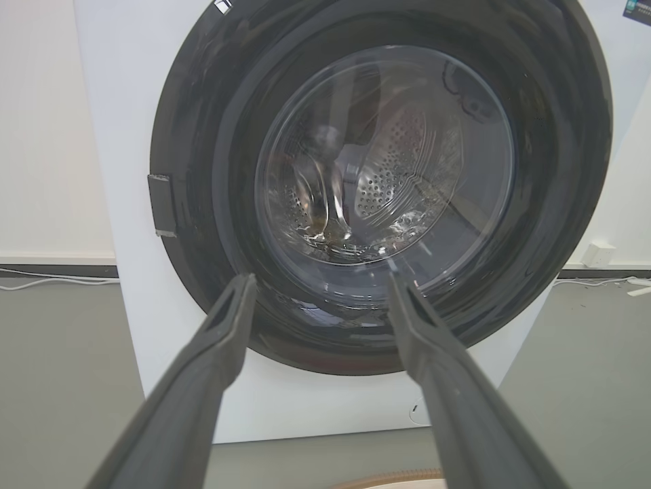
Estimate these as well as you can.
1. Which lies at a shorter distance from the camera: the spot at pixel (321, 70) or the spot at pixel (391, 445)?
the spot at pixel (321, 70)
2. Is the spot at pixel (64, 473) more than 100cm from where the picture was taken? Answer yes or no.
no
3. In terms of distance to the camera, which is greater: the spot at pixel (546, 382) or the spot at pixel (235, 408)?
the spot at pixel (546, 382)
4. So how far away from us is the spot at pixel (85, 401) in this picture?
55.4cm
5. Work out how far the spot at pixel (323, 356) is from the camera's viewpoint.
41.7cm
